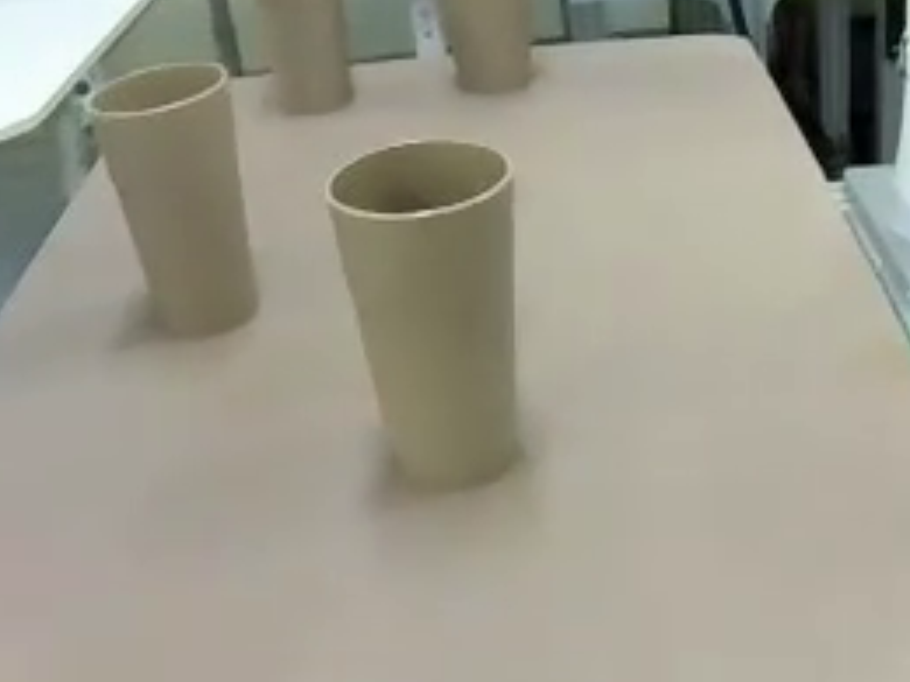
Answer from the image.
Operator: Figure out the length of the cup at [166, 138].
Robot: 175 millimetres.
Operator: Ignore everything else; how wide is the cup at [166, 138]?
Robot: 71 millimetres.
